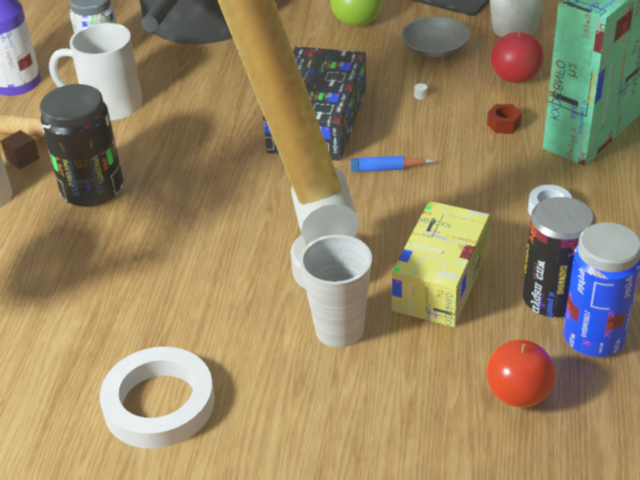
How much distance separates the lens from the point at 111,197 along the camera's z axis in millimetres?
1354

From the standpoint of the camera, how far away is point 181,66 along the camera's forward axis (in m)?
1.583

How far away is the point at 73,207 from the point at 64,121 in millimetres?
133

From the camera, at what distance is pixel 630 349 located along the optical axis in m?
1.138

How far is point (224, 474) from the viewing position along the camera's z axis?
3.431ft

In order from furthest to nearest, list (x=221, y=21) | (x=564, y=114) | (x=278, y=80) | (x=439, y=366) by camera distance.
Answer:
(x=221, y=21) > (x=564, y=114) > (x=439, y=366) > (x=278, y=80)

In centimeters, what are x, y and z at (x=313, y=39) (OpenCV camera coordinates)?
(-1.0, -29.8, 162.0)

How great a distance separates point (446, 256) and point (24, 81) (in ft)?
2.325

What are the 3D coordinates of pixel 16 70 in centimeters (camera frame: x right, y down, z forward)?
(-42.4, -23.7, 152.4)

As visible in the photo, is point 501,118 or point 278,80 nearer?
point 278,80

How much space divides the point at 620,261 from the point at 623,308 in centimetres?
6.6

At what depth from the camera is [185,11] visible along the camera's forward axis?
1589mm

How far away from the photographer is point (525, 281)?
1.174 metres

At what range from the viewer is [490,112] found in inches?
56.17

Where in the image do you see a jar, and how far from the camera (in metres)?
(602, 289), 1.061 metres

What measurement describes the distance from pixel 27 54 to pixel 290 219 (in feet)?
1.597

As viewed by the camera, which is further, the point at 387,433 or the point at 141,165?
the point at 141,165

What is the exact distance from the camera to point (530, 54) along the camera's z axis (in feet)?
4.805
